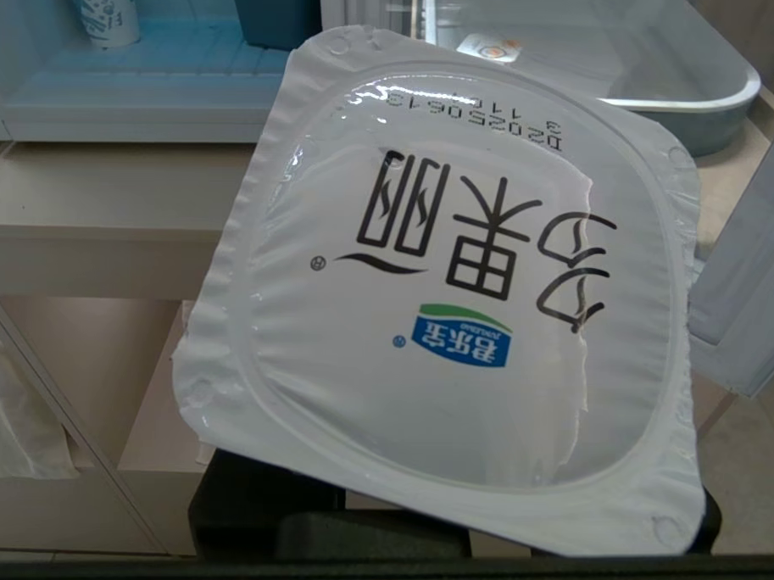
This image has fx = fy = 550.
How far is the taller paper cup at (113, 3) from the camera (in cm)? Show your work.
Actual size ~ 5.9 cm
Edges: (77, 11), (134, 0)
Apparent size = sqrt((134 - 77)**2 + (11 - 0)**2) = 58 px
Distance from the camera = focal length * actual size / apparent size = 550 * 5.9 / 58 = 55.9 cm
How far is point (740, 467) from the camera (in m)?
1.269
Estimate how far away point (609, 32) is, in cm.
77.0
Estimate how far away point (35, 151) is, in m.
0.554
